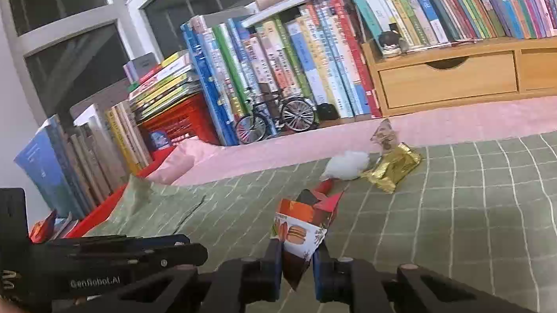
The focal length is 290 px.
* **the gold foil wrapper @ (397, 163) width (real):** 1.2 inches
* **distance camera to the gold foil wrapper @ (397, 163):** 11.4 inches
